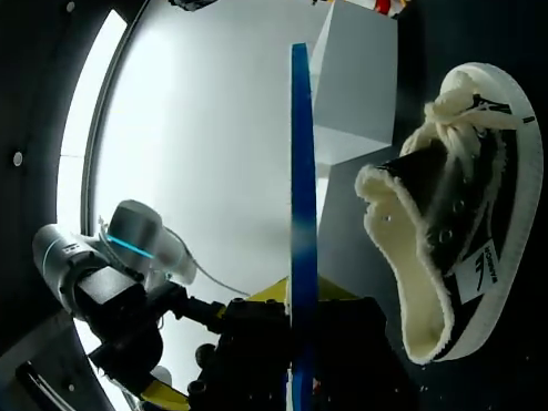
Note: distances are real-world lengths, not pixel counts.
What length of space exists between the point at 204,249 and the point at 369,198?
162.9 cm

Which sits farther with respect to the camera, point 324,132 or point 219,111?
point 219,111

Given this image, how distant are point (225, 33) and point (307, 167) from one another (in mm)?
1934

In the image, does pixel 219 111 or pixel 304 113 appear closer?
pixel 304 113

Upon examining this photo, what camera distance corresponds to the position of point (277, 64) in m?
1.472

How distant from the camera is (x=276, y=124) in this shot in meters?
1.540

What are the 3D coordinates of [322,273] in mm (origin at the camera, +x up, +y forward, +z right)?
(-197, 650, 135)

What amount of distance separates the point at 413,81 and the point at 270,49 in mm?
1536

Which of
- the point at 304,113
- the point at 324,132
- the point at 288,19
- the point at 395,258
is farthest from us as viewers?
the point at 288,19

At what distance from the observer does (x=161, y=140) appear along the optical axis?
5.060 feet

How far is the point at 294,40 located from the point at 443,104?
177.4 cm

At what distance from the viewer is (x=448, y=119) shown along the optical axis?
105mm

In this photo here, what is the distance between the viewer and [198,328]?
1.717 metres

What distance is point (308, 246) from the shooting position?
0.243 feet

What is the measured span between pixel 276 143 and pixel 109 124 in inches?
55.82

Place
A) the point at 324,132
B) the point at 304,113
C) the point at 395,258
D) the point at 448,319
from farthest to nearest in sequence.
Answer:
1. the point at 324,132
2. the point at 395,258
3. the point at 448,319
4. the point at 304,113

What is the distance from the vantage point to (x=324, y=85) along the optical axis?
0.329 m

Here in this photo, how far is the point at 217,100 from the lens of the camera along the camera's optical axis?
4.967ft

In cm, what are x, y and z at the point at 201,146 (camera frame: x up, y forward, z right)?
(40.2, 155.6, -51.6)

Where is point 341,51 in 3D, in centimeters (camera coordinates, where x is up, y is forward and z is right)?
(26.2, 32.4, 10.6)

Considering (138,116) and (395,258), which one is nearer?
(395,258)

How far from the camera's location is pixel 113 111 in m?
1.492

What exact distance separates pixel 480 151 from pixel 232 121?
5.235 feet
